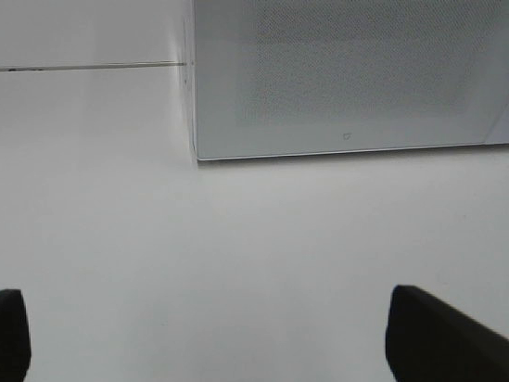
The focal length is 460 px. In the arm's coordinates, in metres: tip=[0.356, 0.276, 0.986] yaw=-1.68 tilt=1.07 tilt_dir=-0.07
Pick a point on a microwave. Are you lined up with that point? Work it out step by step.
Microwave: at (351, 75)
Going straight down, the gripper lands: below the picture
Error right in the picture ≈ 0.118 m
Error up in the picture ≈ 0.286 m
Picture right, in the arm's axes = (cos(yaw), sin(yaw)) = (cos(-1.68), sin(-1.68)) = (-0.109, -0.994)
Picture up, in the arm's axes = (-sin(yaw), cos(yaw)) = (0.994, -0.109)
Move = error right × picture right + error up × picture up = 0.118 × (-0.109, -0.994) + 0.286 × (0.994, -0.109) = (0.271, -0.148) m
Target = tip + move = (0.356, 0.276) + (0.271, -0.148) = (0.627, 0.128) m
Distance to move = √(0.271² + (-0.148)²) = 0.309 m
Lined up (within 0.02 m)? 0.309 ≥ 0.02, so no
